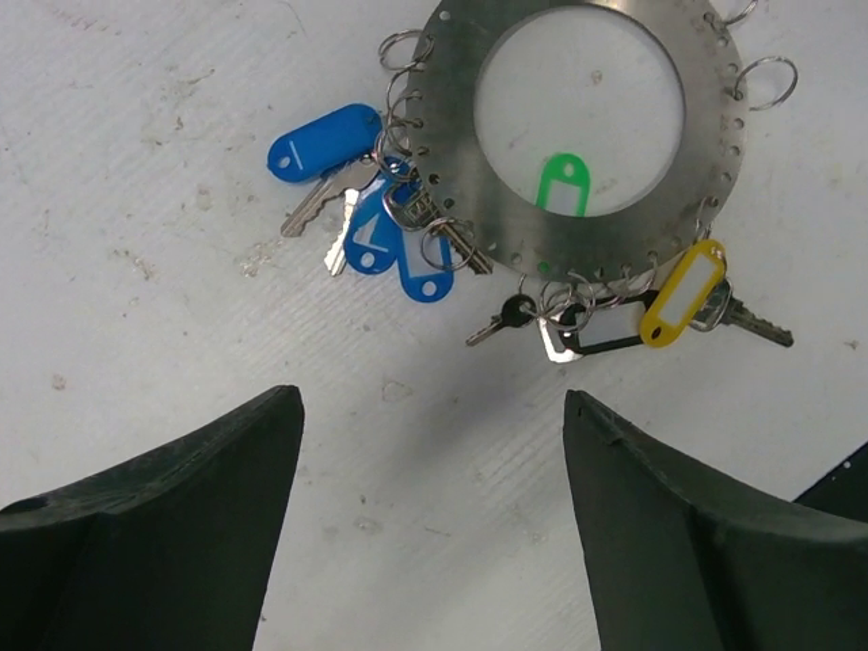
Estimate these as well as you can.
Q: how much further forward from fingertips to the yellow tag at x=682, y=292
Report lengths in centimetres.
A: 8.1 centimetres
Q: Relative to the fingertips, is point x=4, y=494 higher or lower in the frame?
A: lower
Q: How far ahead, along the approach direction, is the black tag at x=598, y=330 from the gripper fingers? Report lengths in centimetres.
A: 7.5 centimetres
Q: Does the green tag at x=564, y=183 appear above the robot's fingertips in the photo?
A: yes
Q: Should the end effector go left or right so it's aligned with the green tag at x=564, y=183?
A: right
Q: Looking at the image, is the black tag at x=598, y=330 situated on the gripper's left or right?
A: right
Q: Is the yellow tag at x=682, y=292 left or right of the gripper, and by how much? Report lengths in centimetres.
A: right 9.7 centimetres
